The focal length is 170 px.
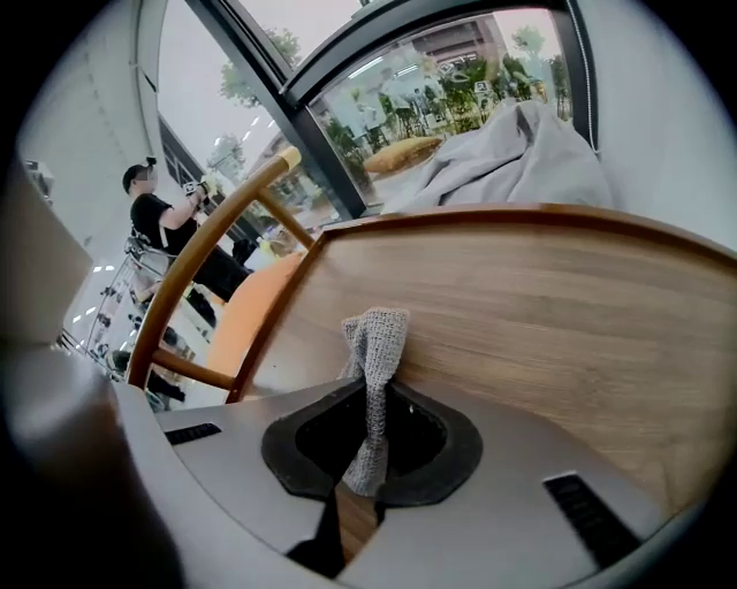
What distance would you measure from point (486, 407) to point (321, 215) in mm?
1275

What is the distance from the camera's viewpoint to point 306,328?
0.559ft

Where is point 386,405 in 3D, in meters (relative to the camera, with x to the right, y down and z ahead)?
(0.006, 0.065, 0.089)

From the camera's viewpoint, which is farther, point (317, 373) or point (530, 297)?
point (317, 373)

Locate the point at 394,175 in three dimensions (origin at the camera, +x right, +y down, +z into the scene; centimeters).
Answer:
(12.0, -75.4, 99.8)

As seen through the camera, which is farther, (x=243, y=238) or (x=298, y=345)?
(x=243, y=238)

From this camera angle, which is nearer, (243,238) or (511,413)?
(511,413)

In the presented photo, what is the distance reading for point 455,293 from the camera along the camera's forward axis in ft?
0.38

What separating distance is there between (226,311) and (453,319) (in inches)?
30.12

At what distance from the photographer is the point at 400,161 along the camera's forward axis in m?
1.04

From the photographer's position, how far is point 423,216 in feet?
0.52

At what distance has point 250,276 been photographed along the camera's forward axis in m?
0.63

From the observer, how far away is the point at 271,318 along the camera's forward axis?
201 millimetres

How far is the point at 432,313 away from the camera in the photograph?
116mm

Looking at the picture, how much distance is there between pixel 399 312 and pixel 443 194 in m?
0.39

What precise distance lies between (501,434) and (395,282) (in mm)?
125

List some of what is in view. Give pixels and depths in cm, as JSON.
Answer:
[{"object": "small grey knitted cloth", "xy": [375, 341], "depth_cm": 9.7}]

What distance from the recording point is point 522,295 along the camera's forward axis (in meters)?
0.09
